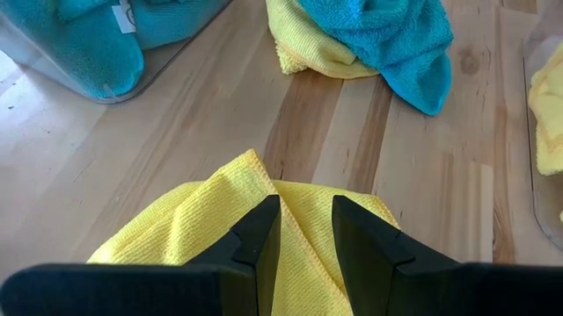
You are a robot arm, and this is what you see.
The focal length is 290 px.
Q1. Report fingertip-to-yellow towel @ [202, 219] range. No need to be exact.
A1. 7 centimeters.

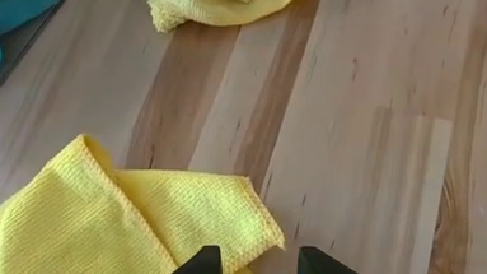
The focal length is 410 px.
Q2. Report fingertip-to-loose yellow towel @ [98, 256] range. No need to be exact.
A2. 11 centimeters.

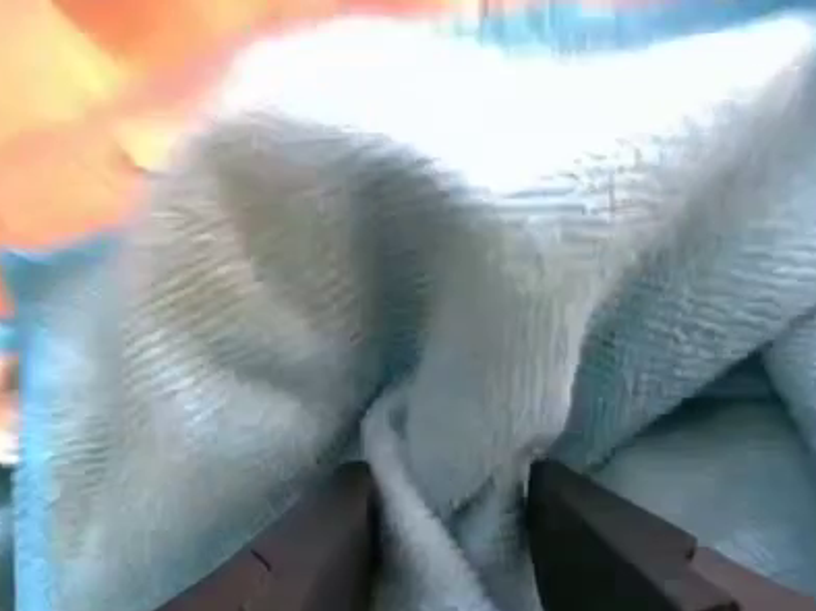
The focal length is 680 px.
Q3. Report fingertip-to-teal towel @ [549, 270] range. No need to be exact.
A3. 4 centimeters.

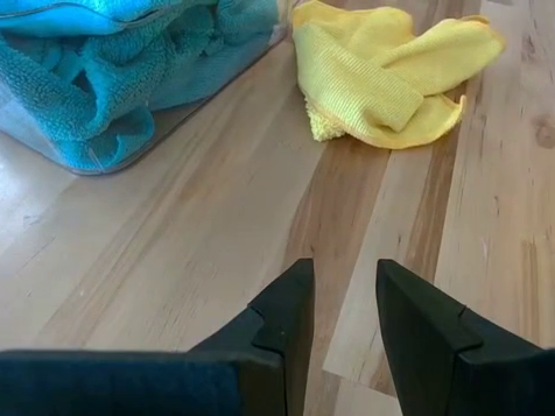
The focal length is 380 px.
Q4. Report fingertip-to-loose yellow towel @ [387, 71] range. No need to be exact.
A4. 20 centimeters.

